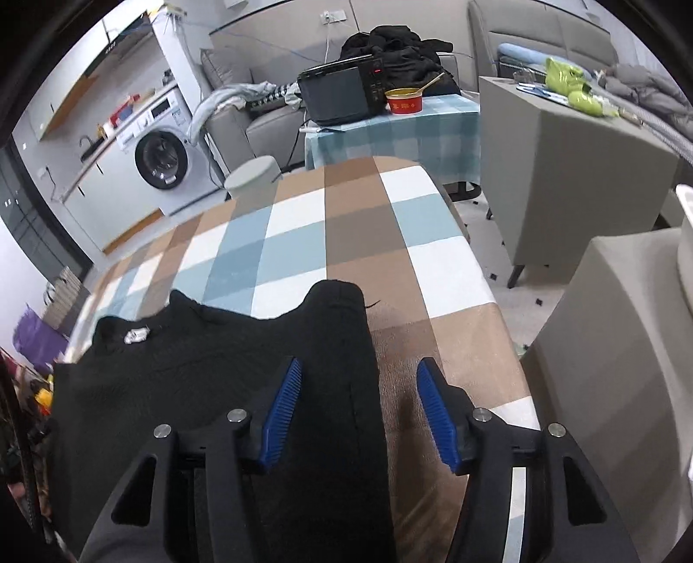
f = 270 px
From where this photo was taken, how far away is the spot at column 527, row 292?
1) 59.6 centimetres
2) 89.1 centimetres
1
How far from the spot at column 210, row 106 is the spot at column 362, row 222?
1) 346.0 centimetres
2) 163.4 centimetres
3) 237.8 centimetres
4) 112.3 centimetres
2
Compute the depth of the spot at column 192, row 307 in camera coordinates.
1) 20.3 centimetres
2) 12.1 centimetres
1
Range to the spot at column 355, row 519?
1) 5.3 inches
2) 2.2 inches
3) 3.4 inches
3
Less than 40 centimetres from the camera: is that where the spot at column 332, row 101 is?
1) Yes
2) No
2
